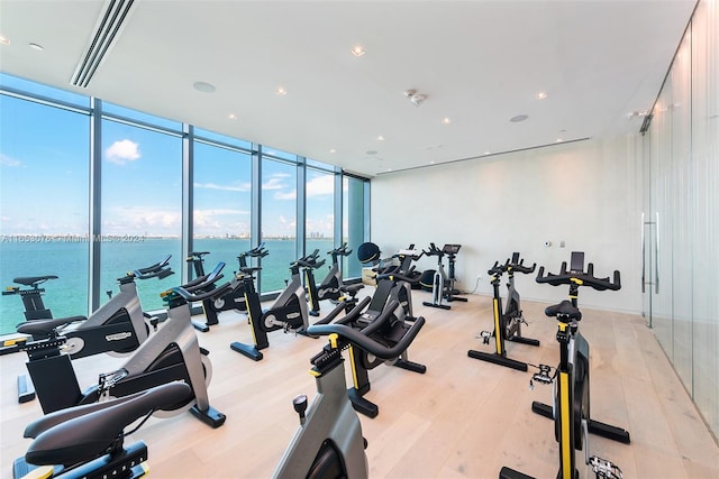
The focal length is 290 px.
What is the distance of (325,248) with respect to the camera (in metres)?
7.91

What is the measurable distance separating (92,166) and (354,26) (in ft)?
13.5

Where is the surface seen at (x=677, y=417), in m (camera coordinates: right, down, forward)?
(2.52, 1.41, 2.27)

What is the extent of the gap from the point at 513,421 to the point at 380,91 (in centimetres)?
369

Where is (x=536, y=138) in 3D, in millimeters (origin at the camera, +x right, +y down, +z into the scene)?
(3286, -1877, 5324)

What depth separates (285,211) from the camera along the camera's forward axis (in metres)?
6.61

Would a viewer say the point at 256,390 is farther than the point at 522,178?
No

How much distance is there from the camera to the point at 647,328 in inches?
174

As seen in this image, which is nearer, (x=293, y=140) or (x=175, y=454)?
(x=175, y=454)

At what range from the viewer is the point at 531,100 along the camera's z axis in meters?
3.83

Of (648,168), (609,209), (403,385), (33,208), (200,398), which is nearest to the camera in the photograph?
(200,398)

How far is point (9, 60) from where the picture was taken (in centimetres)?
294

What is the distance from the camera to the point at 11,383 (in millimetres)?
2742

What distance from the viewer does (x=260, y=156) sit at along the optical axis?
231 inches

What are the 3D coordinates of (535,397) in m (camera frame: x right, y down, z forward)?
(1.54, 1.38, 2.51)

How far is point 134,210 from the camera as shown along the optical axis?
4.62m

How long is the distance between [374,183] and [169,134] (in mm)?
5478

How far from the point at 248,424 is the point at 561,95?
498 cm

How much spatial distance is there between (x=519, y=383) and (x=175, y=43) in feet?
15.1

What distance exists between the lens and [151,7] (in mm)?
2305

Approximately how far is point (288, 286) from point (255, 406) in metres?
1.70

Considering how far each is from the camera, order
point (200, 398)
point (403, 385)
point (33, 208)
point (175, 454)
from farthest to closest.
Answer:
point (33, 208), point (403, 385), point (200, 398), point (175, 454)

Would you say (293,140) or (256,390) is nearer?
(256,390)
